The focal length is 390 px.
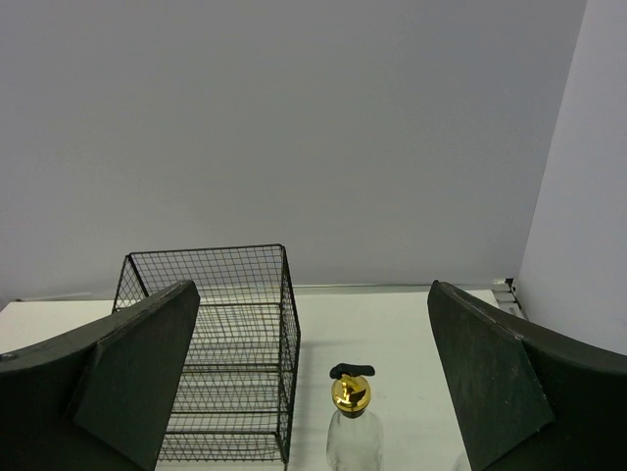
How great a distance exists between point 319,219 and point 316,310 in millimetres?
187

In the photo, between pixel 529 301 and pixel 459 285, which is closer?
pixel 529 301

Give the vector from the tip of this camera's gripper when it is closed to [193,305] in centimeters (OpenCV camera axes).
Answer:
(-4.4, 0.6, -0.4)

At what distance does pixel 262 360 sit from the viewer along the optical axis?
0.692 metres

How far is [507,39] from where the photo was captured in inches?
21.76

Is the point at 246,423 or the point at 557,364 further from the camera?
the point at 246,423

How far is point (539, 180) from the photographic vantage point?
2.208 feet

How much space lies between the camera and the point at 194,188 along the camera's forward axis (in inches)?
28.91

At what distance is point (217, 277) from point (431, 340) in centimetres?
45.8

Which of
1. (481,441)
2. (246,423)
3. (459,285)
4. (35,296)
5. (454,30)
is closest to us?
(481,441)

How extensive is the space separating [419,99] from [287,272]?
1.135ft

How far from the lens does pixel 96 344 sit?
0.274 feet

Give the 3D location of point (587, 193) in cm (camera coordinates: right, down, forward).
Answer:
(39.9, -5.8, 55.0)

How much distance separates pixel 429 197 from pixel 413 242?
10.5cm

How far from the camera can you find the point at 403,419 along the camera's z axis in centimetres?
57.7

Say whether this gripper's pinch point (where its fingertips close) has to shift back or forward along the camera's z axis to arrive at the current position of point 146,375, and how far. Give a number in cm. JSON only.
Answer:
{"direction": "back", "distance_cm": 4.4}

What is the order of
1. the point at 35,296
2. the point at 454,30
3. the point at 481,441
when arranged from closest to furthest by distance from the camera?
1. the point at 481,441
2. the point at 454,30
3. the point at 35,296

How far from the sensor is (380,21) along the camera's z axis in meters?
0.551

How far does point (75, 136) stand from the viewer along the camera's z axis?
68.8 cm

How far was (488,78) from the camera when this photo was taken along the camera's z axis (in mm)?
584

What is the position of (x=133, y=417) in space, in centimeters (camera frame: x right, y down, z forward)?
(-4.6, 4.7, 9.9)

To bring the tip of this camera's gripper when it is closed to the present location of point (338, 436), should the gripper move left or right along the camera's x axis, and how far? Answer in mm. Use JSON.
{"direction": "right", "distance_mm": 27}

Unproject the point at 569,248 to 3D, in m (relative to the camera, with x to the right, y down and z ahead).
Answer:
(0.409, 0.023, 0.602)

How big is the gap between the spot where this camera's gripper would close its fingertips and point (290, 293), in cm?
50.1

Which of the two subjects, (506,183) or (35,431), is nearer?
(35,431)

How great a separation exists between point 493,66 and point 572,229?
278 mm

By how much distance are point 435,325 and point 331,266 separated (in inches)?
26.93
